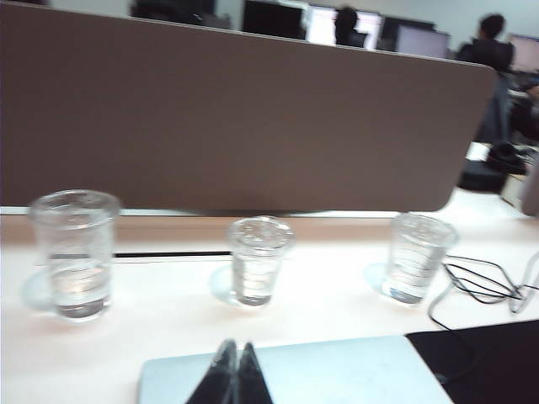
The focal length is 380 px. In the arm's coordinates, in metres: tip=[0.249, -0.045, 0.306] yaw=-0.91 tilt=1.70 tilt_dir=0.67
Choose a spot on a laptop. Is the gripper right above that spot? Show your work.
Laptop: at (337, 371)
Where the gripper would land: below the image
Error right in the image ≈ 0.103 m
Error up in the image ≈ 0.262 m
Image right, in the arm's axes = (cos(yaw), sin(yaw)) = (cos(-0.91), sin(-0.91)) = (0.614, -0.790)
Image up, in the arm's axes = (-sin(yaw), cos(yaw)) = (0.790, 0.614)
Move = error right · image right + error up · image up = 0.103 · (0.614, -0.790) + 0.262 · (0.790, 0.614) = (0.270, 0.079) m
New position = tip + move = (0.249, -0.045) + (0.270, 0.079) = (0.519, 0.034) m
Length of the move = √(0.270² + 0.079²) = 0.281 m
Lined up (within 0.02 m)? 0.281 ≥ 0.02, so no
